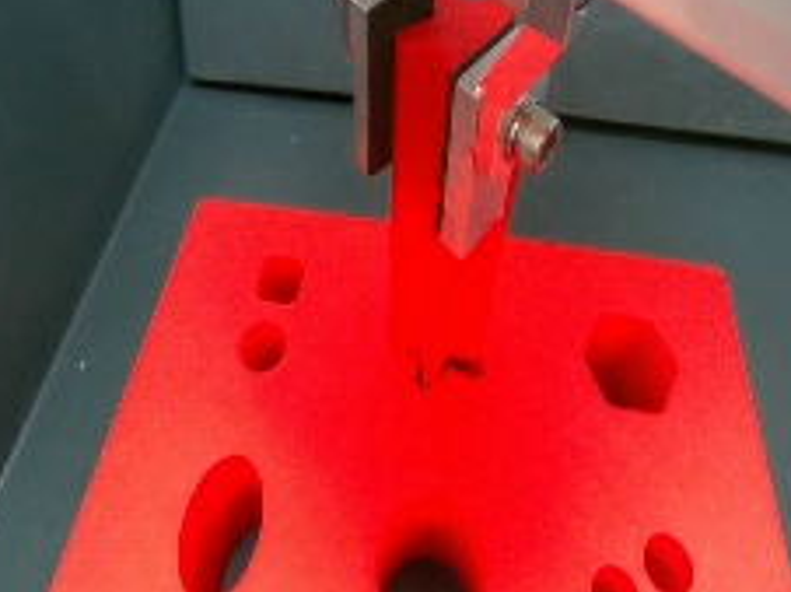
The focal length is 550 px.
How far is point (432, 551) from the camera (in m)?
0.21
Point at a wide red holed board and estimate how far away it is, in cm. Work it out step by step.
Position in the image: (600, 499)
Opposite edges: (98, 467), (767, 473)
Size in pixels = √((767 − 98)² + (473 − 467)²) = 669 px
Physical size ≈ 22.7 cm
Depth = focal length × physical size / size in pixels = 550 × 22.7 / 669 = 18.7 cm
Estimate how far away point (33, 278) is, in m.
0.26
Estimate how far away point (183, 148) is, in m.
0.34
